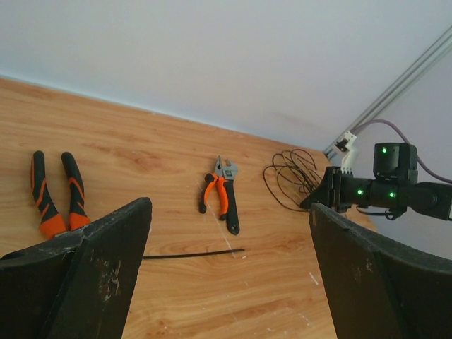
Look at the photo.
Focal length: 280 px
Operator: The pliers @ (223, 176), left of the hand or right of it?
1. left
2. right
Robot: 1.
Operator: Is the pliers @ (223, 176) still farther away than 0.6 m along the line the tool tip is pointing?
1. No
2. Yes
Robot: 1.
